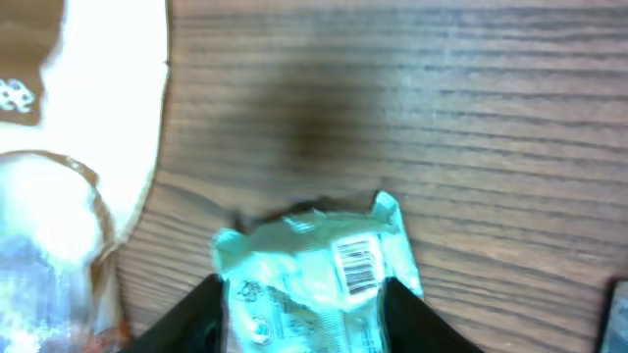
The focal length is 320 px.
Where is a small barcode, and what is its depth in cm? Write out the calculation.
Pixel: (356, 255)
Endpoints: (353, 243), (365, 290)
Size in pixels = √((365 − 353)² + (290 − 243)²) = 49 px
Real size ≈ 1.6 cm
Distance from the camera = focal length × real size ÷ size in pixels = 320 × 1.6 ÷ 49 = 10.4 cm
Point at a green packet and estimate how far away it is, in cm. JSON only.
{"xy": [306, 269], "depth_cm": 10.6}
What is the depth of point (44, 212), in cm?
13.6
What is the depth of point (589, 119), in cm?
12.4
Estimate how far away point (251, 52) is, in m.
0.133
